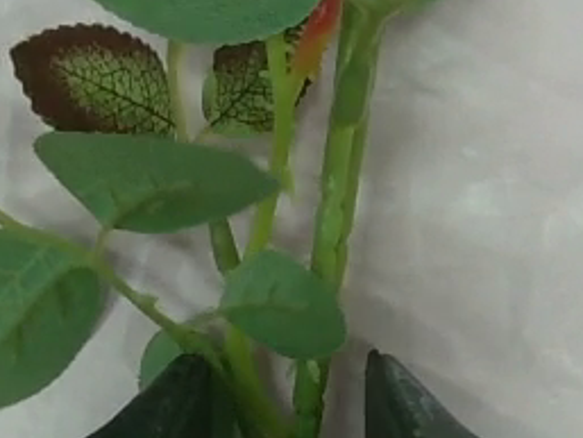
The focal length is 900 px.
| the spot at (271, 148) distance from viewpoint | 0.134 m |
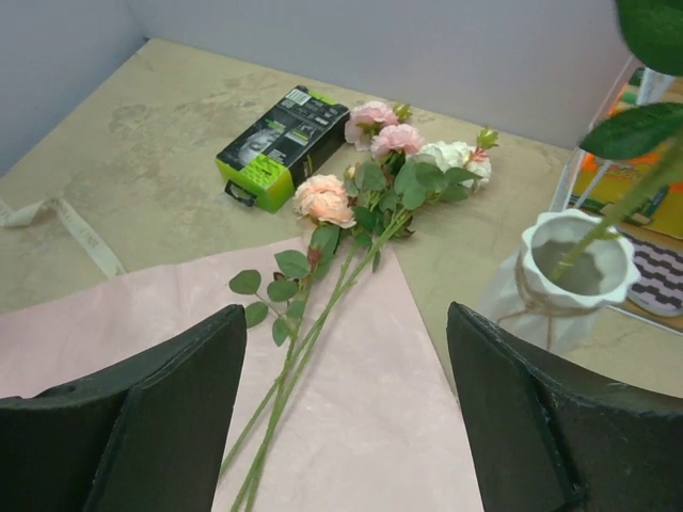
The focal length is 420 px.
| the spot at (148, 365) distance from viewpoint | 0.089 m |
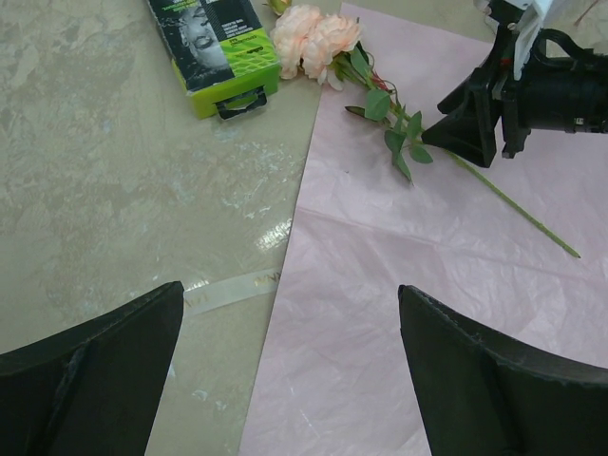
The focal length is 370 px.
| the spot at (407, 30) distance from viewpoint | 0.454 m |
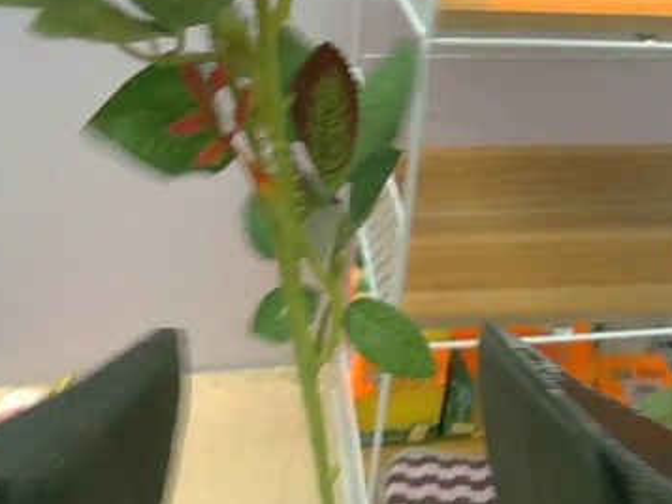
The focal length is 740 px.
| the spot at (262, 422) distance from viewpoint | 0.650 m |
